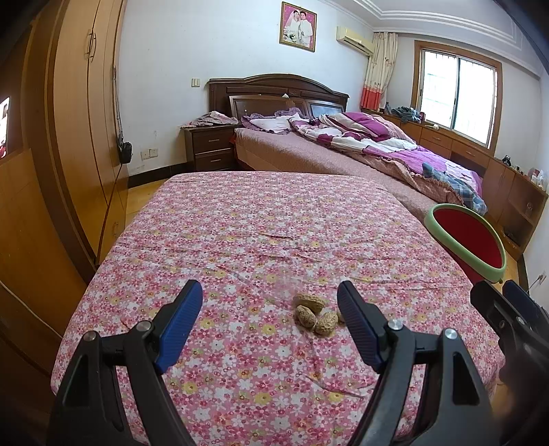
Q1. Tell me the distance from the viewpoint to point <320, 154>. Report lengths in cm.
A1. 116.8 centimetres

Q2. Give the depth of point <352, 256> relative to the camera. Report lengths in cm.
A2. 27.6 centimetres

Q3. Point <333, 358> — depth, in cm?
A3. 15.9 centimetres

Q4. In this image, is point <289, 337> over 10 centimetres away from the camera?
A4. yep

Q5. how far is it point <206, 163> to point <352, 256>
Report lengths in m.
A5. 1.790 metres

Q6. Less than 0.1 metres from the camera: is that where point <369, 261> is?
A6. nope

